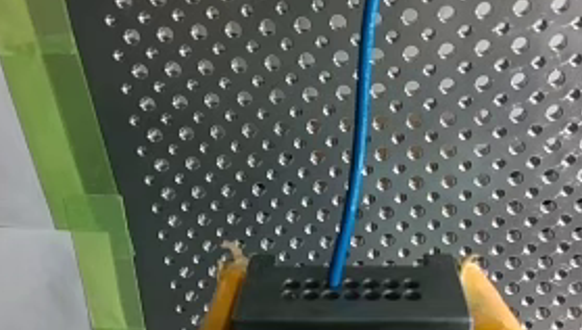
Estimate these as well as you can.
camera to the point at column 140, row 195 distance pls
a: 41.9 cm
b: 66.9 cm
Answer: a
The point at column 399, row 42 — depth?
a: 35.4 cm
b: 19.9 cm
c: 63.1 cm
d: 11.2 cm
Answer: a
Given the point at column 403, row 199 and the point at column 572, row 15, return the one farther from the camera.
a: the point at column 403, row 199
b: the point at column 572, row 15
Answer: a
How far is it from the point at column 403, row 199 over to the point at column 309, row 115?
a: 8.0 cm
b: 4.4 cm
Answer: a
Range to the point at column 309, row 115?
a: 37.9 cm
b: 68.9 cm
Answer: a
